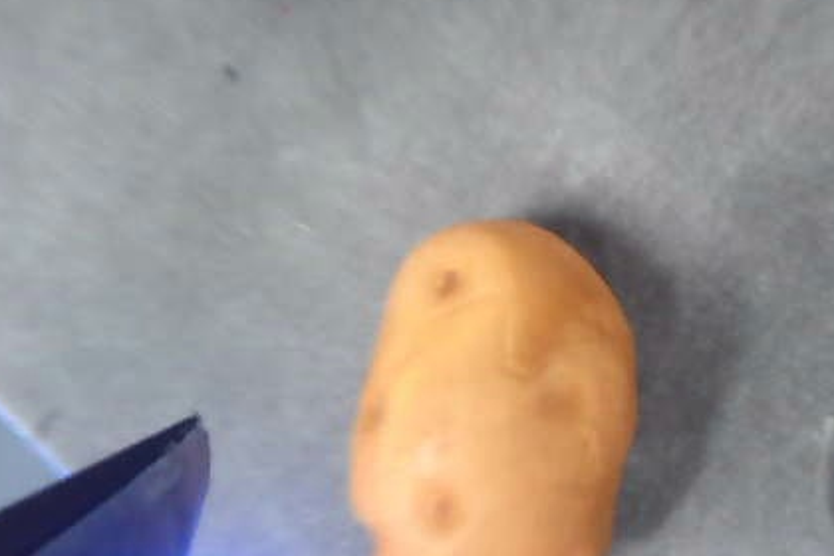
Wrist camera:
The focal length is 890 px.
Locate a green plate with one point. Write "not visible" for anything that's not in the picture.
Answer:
not visible
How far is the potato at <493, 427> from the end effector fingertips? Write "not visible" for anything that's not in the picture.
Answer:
5cm
